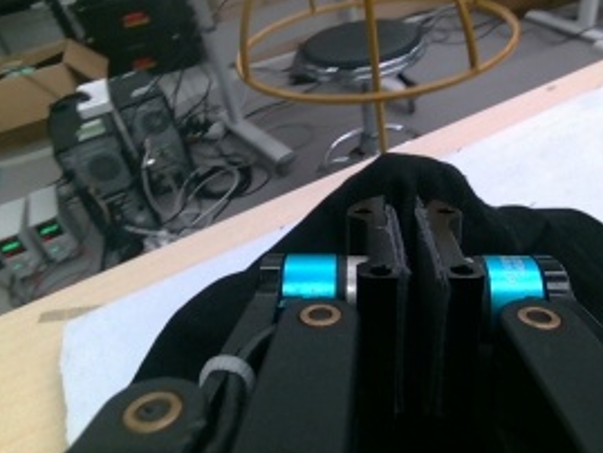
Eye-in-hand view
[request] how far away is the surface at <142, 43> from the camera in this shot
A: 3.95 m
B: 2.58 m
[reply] B
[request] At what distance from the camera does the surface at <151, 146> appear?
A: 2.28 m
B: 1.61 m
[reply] B
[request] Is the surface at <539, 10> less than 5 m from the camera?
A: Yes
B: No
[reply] A
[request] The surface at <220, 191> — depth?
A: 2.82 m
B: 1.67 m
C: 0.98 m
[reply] B
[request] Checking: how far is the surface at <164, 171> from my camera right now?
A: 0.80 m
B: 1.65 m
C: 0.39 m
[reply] B
